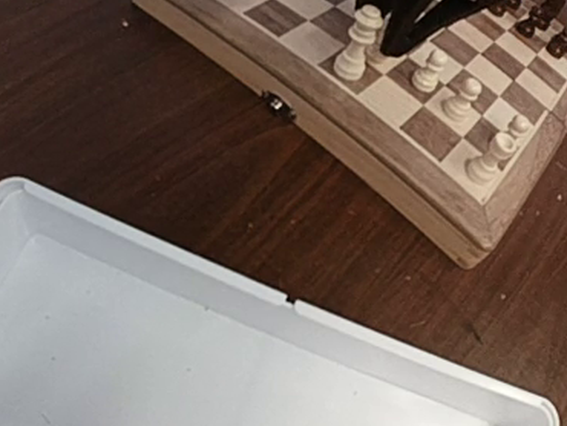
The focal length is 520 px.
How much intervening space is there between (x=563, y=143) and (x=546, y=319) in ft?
0.514

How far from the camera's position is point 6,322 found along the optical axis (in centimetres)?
20.6

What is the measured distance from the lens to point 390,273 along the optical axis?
10.45 inches

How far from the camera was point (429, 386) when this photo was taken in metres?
0.216

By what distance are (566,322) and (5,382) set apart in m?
0.304

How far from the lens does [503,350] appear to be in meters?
0.256

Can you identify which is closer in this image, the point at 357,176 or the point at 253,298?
the point at 253,298

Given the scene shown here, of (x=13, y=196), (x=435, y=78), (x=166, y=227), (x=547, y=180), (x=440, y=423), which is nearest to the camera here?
(x=13, y=196)

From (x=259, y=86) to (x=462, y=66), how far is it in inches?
5.53

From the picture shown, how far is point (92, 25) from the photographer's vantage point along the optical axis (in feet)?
1.045

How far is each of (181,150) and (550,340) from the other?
0.236 m

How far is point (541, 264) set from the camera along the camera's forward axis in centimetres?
29.2

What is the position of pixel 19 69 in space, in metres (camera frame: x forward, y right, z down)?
(0.288, -0.164, -0.094)

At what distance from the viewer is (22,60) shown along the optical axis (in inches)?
11.49

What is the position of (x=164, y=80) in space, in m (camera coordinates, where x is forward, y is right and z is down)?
(0.303, -0.071, -0.082)

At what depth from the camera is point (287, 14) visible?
32.1 centimetres

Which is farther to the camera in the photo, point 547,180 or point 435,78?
point 547,180

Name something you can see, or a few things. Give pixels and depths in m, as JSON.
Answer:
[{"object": "white tray", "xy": [198, 386], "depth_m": 0.211}]
